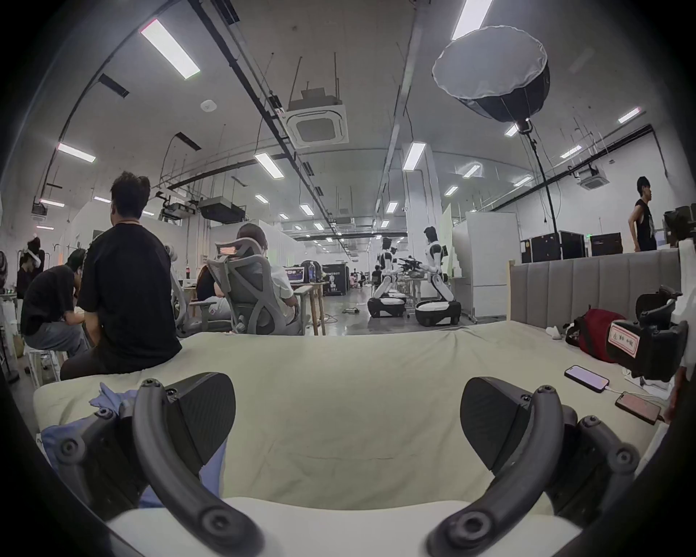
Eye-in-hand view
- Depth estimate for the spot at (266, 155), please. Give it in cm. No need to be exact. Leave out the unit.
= 360
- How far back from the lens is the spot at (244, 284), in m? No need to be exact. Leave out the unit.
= 1.10
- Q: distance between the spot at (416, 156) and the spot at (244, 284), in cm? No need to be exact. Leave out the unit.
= 449
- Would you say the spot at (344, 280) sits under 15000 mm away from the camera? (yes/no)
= Yes
